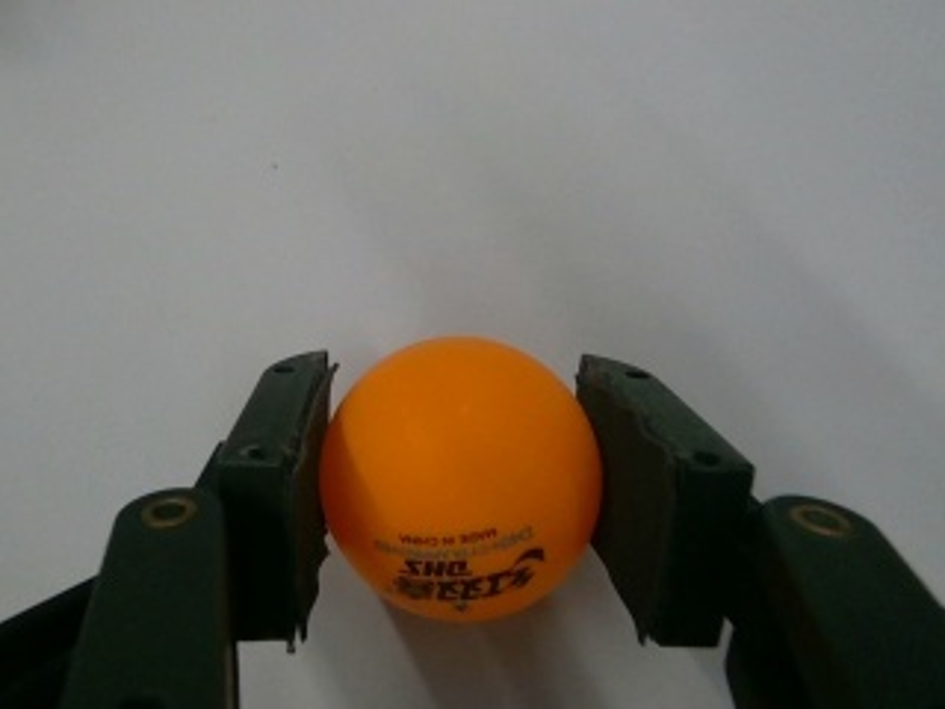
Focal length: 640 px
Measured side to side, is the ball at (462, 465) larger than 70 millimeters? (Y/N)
N.
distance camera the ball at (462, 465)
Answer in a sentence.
In this image, the depth of the ball at (462, 465) is roughly 6.3 centimeters.
